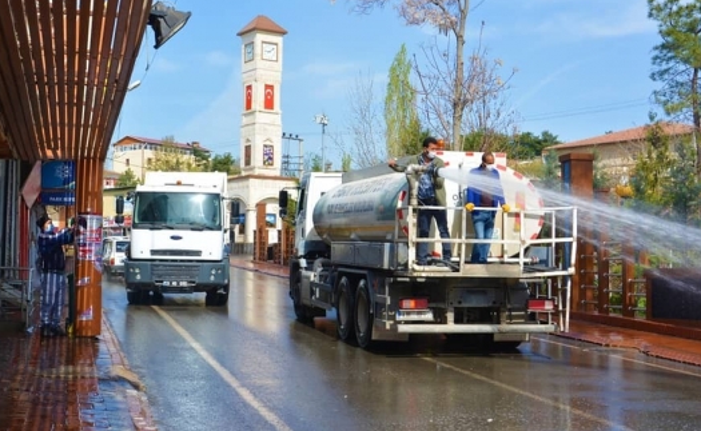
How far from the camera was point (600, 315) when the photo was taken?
18.6m

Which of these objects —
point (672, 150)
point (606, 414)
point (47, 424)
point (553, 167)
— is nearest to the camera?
point (47, 424)

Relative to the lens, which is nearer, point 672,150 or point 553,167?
point 553,167

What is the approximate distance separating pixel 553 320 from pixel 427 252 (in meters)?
2.36

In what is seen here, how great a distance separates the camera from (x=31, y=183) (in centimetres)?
2091

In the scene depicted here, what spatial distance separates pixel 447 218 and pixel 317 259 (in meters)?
5.21

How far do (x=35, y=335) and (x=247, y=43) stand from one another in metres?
57.6

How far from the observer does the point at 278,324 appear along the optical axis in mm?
18238

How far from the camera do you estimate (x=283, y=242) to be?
4863 cm

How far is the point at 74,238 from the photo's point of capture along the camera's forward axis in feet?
48.4

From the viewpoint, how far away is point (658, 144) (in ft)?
103

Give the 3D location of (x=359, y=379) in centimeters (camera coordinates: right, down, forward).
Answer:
(11, 200, 1130)

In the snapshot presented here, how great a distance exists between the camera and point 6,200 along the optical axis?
21.0m

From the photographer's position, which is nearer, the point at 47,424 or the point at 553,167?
the point at 47,424

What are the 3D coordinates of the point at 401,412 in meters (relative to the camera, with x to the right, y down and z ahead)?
(0.50, 1.94, 9.15)

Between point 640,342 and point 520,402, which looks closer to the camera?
point 520,402

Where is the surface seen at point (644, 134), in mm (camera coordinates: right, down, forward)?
(12139, -3372, 38640)

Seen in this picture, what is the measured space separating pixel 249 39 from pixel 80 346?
58857 millimetres

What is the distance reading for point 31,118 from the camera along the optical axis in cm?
1190

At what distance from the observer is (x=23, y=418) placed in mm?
7971

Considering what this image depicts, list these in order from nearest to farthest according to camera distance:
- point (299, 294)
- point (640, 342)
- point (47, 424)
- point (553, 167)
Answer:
1. point (47, 424)
2. point (640, 342)
3. point (299, 294)
4. point (553, 167)

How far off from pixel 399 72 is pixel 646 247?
59.0 ft

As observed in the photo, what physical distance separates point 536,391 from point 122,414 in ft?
15.5
